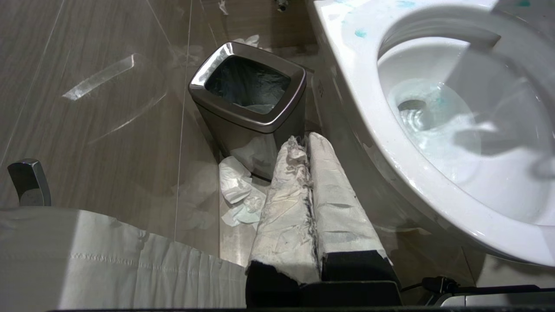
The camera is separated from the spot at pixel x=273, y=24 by 984 millimetres.
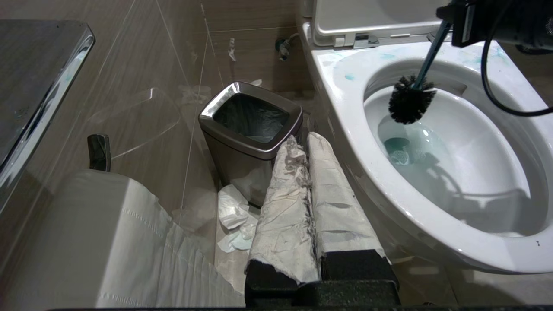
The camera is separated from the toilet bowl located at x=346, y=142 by 492 millimetres.
